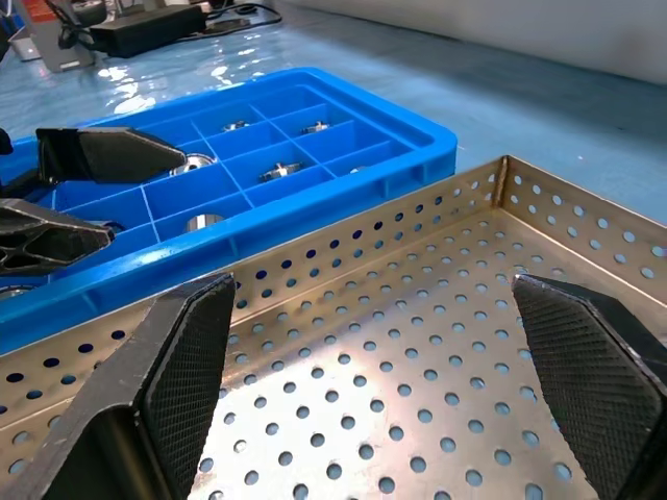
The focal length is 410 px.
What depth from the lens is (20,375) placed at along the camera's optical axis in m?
0.175

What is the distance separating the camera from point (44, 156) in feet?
0.635

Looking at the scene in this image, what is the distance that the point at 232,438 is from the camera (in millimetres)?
177

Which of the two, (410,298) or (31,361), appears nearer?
(31,361)

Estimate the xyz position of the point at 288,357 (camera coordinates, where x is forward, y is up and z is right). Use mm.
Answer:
(207, -53, -19)

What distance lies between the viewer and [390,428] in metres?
0.175

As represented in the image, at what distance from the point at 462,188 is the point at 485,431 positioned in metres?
0.141

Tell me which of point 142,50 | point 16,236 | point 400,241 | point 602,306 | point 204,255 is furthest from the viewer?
point 142,50

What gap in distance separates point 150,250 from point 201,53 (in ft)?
2.194

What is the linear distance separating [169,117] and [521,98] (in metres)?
0.343

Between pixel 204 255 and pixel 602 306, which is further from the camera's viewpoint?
pixel 204 255

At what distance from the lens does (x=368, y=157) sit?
28.4cm

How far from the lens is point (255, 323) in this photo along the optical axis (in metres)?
0.224

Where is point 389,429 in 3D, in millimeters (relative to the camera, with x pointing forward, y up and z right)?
(174, -75, 27)

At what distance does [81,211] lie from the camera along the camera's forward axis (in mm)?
260

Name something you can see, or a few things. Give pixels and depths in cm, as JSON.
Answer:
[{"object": "blue tray", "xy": [344, 125], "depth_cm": 31.6}, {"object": "steel tray", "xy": [438, 344], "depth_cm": 20.6}]

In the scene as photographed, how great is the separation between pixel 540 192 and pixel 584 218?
0.097 ft

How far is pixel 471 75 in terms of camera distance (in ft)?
1.587
